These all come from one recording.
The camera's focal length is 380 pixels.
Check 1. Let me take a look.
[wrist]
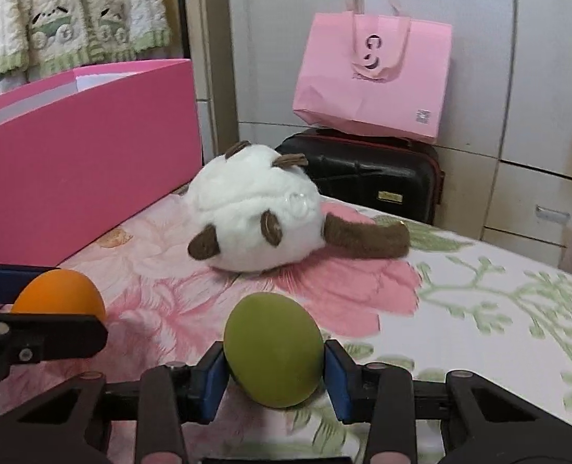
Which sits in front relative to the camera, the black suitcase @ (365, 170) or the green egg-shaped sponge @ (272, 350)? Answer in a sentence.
Between the black suitcase @ (365, 170) and the green egg-shaped sponge @ (272, 350), the one more in the foreground is the green egg-shaped sponge.

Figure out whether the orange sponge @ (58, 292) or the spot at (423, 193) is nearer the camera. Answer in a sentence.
Looking at the spot at (423, 193) and the orange sponge @ (58, 292), what sits nearer the lens is the orange sponge @ (58, 292).

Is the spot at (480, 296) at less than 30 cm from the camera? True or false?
true

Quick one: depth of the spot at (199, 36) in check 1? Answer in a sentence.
The distance between the lens and the spot at (199, 36) in check 1 is 108.1 cm.

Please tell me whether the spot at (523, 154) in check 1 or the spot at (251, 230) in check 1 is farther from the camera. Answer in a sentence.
Between the spot at (523, 154) in check 1 and the spot at (251, 230) in check 1, the object deeper in the scene is the spot at (523, 154) in check 1.

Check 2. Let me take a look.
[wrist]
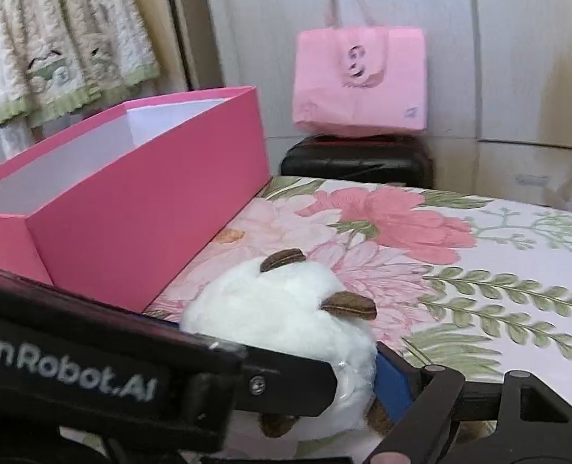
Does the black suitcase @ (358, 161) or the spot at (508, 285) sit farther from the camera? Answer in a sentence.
Of the black suitcase @ (358, 161) and the spot at (508, 285), the more remote from the camera is the black suitcase @ (358, 161).

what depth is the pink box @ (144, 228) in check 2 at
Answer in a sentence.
The distance between the lens and the pink box @ (144, 228) in check 2 is 25.7 cm.

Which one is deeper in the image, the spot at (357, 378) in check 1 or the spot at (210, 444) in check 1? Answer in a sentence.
Of the pair the spot at (210, 444) in check 1 and the spot at (357, 378) in check 1, the one farther out is the spot at (210, 444) in check 1.

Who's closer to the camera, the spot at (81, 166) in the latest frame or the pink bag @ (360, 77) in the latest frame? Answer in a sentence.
Of the spot at (81, 166) in the latest frame and the pink bag @ (360, 77) in the latest frame, the one in front from the camera's view is the spot at (81, 166) in the latest frame.

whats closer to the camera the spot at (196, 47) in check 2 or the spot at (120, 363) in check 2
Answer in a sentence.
In the depth comparison of the spot at (196, 47) in check 2 and the spot at (120, 363) in check 2, the closer one is the spot at (120, 363) in check 2.

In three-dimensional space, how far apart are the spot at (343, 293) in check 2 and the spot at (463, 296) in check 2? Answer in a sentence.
A string stretched from the spot at (343, 293) in check 2 to the spot at (463, 296) in check 2 would measure 15.3 cm.

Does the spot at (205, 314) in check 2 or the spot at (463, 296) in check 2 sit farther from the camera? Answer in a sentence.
Of the spot at (205, 314) in check 2 and the spot at (463, 296) in check 2, the more distant from the viewpoint is the spot at (463, 296) in check 2.

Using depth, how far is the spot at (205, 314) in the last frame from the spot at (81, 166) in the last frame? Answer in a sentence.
A string stretched from the spot at (205, 314) in the last frame to the spot at (81, 166) in the last frame would measure 37.7 cm.

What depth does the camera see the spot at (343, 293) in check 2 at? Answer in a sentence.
The range from the camera to the spot at (343, 293) in check 2 is 12.5 cm.

